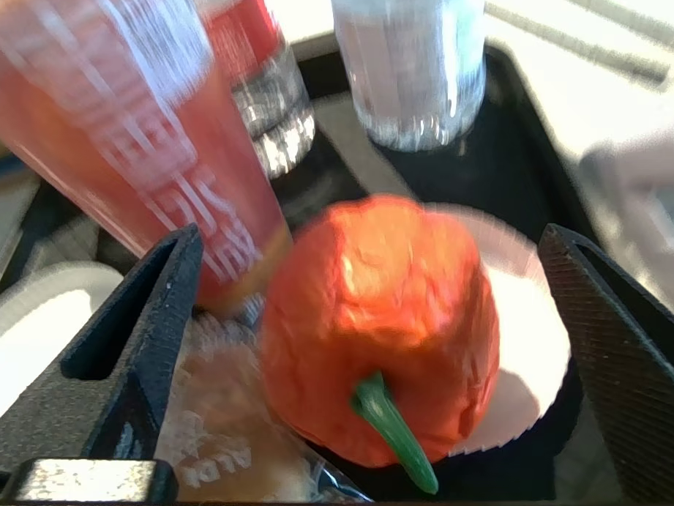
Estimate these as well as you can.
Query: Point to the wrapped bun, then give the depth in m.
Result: (216, 411), 0.16 m
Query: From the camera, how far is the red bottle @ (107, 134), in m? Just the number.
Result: 0.14
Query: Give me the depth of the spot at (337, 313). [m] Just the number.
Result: 0.12
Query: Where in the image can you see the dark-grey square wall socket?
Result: Not in the image
